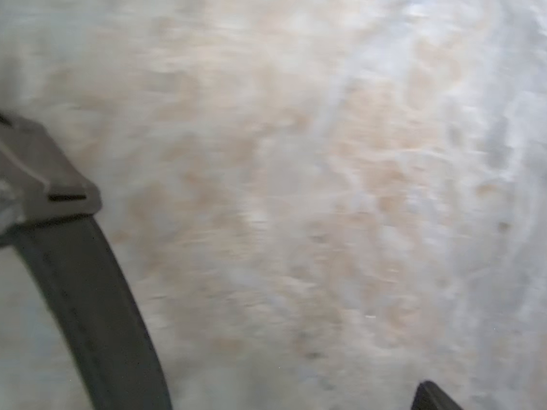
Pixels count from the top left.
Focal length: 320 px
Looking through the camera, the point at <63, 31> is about 8.9 centimetres away.
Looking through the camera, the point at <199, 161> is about 9.8 centimetres away.
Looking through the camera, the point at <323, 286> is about 10.8 centimetres away.
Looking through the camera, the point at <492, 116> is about 11.8 centimetres away.
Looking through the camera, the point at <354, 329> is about 11.1 centimetres away.
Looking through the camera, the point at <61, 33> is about 8.9 centimetres away.
